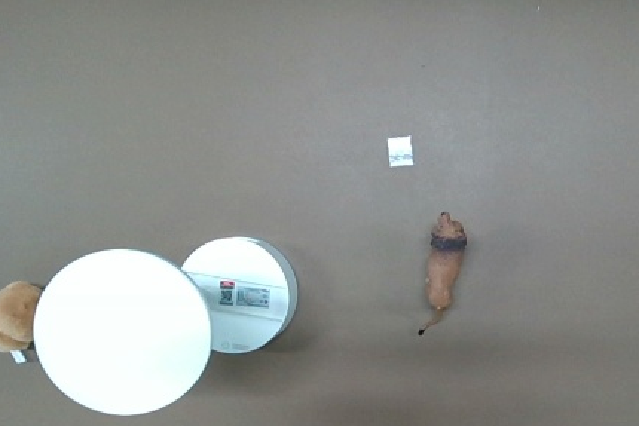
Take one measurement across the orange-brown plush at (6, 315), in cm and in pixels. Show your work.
Real span ≈ 7.2 cm
Endpoints: (0, 350), (13, 282)
Apparent span = √((13 − 0)² + (350 − 282)²) = 69 px
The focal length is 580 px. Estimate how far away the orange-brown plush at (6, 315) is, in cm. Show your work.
Depth = focal length × real span ÷ apparent span = 580 × 7.2 ÷ 69 = 60.5 cm
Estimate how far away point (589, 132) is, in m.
0.565
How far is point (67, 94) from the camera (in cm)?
59.6
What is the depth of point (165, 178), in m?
0.599
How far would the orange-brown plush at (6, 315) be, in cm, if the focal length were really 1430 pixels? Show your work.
Depth = focal length × real span ÷ apparent span = 1430 × 7.2 ÷ 69 = 149.2 cm
